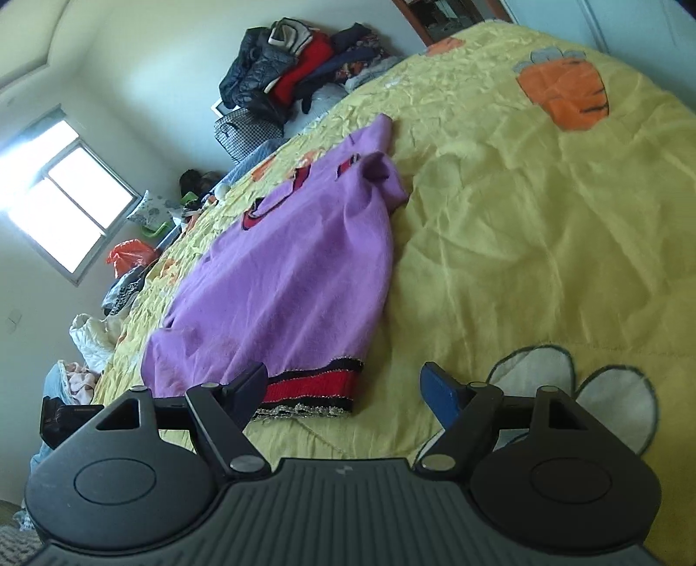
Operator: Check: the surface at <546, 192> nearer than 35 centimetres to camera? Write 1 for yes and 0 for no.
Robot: 1
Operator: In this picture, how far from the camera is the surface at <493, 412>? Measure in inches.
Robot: 3.0 inches
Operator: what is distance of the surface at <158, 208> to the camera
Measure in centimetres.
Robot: 247.7 centimetres
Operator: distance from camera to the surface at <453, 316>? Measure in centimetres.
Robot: 16.1 centimetres
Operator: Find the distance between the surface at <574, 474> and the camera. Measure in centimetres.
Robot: 4.4 centimetres
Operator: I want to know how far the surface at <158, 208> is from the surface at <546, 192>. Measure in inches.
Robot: 117.7 inches
